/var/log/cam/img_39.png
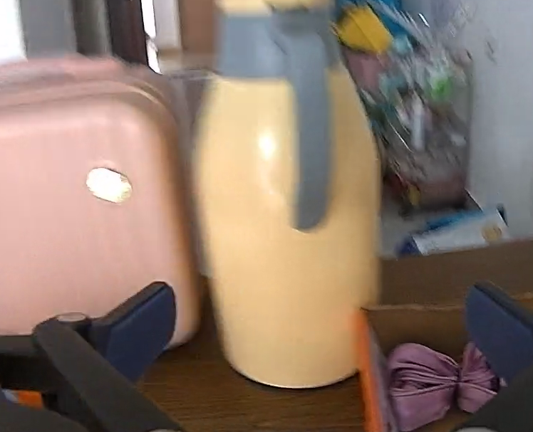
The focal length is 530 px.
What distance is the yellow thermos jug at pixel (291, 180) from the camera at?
Around 322 mm.
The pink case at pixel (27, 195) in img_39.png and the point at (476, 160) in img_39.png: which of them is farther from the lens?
The point at (476, 160) in img_39.png.
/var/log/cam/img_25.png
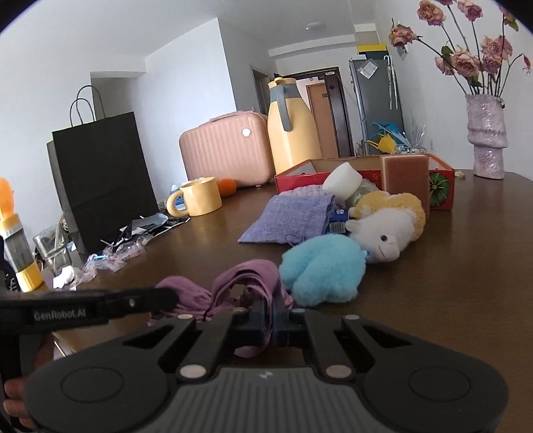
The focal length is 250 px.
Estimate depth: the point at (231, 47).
Around 2475 mm.
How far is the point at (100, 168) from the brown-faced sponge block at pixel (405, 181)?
Around 639 mm.
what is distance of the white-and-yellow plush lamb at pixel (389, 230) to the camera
Around 231 mm.
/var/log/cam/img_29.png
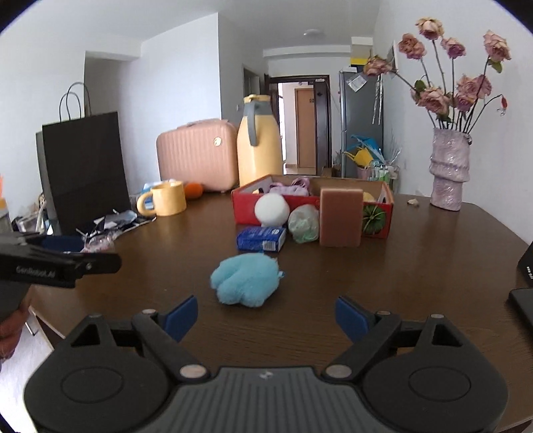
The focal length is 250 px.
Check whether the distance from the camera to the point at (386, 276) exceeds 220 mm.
Yes.
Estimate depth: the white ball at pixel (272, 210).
Around 431 mm.
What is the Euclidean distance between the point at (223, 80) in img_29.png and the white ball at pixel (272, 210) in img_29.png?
Around 2984 mm.
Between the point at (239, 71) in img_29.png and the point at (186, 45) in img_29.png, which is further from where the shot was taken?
The point at (239, 71) in img_29.png.
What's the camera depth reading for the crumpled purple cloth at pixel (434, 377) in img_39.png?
Around 360 mm.
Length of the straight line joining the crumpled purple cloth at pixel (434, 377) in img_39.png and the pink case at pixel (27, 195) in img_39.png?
Around 325 mm.
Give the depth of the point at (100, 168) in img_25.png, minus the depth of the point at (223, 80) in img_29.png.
-2128 mm.
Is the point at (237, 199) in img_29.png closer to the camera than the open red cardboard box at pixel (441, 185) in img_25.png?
No.
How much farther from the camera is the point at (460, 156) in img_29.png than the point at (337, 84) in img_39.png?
151 mm.
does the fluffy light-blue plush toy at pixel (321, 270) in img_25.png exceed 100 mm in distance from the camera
Yes.
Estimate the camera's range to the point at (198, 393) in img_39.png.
Around 422 mm.
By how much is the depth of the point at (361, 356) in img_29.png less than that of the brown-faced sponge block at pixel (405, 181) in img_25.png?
241 mm.
